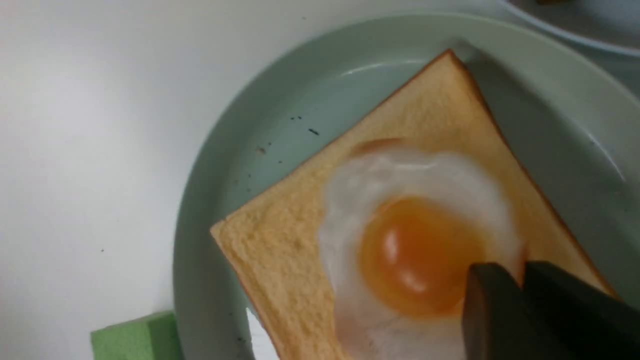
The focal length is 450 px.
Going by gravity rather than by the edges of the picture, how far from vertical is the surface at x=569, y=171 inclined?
86°
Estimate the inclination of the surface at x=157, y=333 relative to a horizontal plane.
81°
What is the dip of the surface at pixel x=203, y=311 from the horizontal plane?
57°
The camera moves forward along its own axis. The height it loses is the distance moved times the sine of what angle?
64°
